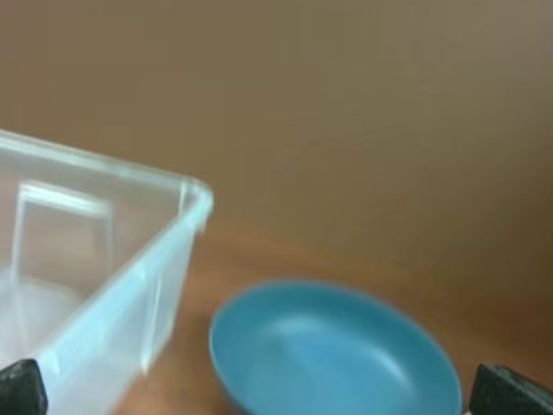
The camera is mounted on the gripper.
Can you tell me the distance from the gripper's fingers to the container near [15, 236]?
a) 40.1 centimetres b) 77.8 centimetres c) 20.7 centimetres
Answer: a)
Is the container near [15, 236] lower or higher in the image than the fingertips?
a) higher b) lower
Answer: a)
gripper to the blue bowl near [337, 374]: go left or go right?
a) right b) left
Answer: a)
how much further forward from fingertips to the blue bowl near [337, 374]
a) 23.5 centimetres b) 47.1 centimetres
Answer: a)
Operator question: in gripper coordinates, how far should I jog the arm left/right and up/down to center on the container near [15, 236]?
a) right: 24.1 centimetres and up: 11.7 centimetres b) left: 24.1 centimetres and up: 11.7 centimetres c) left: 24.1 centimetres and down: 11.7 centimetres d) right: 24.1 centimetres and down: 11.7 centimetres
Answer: c)
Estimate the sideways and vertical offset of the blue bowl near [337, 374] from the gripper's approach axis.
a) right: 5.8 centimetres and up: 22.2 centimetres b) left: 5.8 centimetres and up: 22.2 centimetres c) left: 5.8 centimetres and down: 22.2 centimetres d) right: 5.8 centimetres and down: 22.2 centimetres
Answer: d)
